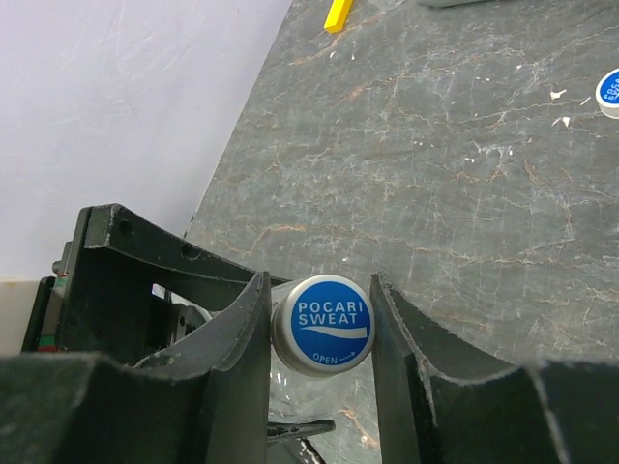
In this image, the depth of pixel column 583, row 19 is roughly 12 in.
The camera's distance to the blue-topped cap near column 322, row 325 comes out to 5 in.
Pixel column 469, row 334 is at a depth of 12 in.
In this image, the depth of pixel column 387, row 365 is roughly 4 in.
